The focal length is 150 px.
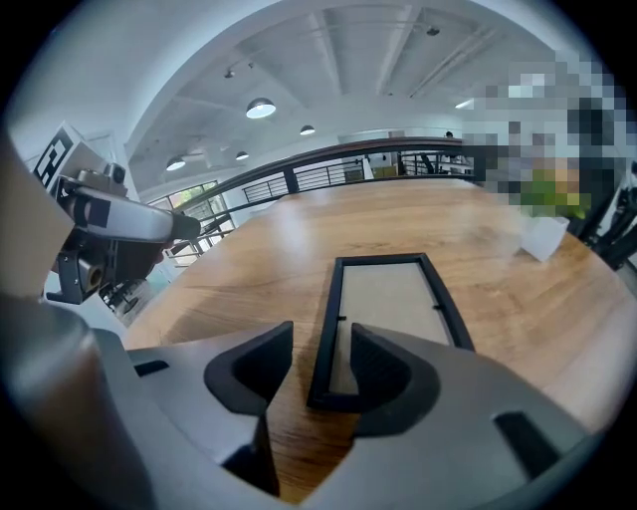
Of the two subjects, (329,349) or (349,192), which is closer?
(329,349)

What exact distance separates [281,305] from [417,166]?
16.648 ft

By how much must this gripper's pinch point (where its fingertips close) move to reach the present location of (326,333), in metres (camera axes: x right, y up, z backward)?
(0.012, -0.013, -0.006)

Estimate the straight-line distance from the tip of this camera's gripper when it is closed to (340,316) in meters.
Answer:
0.031

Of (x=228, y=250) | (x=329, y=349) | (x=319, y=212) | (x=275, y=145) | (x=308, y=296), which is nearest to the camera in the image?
(x=329, y=349)

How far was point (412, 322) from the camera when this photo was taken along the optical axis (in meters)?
0.105

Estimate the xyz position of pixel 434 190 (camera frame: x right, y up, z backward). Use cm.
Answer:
(40.4, 21.5, -43.9)

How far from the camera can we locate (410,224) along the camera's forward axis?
258 mm

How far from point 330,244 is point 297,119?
586.8cm

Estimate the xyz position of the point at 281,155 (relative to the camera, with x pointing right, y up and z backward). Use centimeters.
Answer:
(-152.5, 367.2, -513.7)

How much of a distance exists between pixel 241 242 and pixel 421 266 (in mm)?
365

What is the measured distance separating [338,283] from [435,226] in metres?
0.221

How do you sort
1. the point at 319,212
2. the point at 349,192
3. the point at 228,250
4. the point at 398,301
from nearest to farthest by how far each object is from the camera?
the point at 398,301 → the point at 228,250 → the point at 319,212 → the point at 349,192

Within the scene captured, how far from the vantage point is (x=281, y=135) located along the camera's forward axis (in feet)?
14.724

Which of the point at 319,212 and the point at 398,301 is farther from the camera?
the point at 319,212

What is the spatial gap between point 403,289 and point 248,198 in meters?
7.008

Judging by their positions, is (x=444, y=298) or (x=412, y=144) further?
(x=412, y=144)

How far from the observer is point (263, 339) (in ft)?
0.228

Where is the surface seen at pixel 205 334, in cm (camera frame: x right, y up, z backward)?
(-13.0, -9.4, -13.2)

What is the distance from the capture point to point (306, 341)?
0.117m

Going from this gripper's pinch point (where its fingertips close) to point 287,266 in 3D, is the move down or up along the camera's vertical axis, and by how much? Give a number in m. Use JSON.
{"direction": "up", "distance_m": 0.030}

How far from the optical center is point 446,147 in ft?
2.011

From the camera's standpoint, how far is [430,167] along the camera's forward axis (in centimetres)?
316.8

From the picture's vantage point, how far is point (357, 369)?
0.082 meters

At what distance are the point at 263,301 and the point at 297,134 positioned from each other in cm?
610.1

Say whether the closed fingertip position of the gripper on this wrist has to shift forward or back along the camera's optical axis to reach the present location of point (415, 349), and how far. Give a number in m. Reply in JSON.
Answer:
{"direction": "back", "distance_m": 0.049}

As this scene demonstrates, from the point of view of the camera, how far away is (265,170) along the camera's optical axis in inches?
34.82
